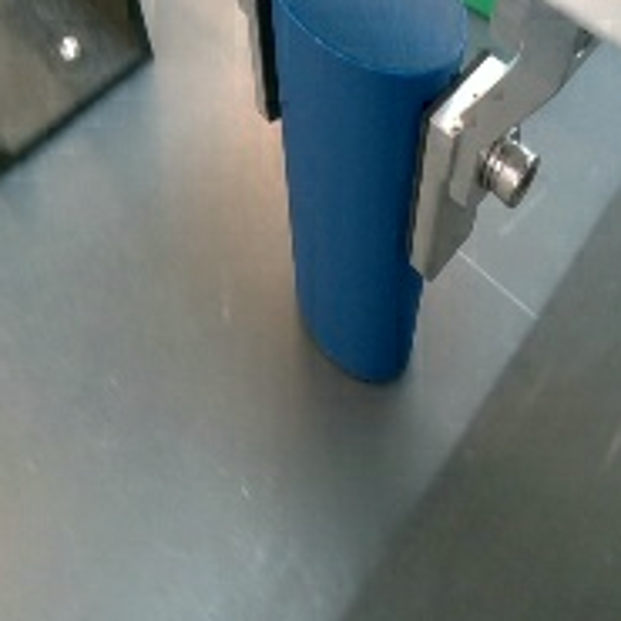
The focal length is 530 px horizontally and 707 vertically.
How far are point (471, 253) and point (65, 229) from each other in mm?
170

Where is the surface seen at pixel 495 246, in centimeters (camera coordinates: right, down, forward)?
(7.5, -1.9, 20.8)

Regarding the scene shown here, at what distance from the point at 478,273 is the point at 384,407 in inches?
2.27

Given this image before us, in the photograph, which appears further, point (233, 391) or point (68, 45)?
point (68, 45)

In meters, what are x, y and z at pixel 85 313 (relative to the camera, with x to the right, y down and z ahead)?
(-0.087, 0.001, 0.207)

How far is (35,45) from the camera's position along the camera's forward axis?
0.269 metres

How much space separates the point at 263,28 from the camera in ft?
0.446

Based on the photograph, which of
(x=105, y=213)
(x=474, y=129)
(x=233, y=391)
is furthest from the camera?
(x=105, y=213)

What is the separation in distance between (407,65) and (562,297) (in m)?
0.110

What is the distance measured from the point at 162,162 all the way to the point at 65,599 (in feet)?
0.450

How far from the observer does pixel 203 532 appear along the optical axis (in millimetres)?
170

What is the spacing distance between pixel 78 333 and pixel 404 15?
0.153 meters

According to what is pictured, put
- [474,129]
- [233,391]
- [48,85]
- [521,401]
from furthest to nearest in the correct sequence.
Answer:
[48,85]
[233,391]
[521,401]
[474,129]

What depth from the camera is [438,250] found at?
0.425 ft

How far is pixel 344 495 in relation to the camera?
171 mm

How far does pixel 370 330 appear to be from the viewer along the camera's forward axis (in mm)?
165

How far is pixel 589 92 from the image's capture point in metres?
0.241

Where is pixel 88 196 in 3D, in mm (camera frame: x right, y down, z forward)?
(-97, -38, 232)

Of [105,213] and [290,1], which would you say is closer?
[290,1]

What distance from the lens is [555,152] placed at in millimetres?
227

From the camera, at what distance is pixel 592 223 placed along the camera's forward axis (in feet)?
0.688

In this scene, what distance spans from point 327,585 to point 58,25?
0.252 meters

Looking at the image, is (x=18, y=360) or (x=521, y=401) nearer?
(x=521, y=401)
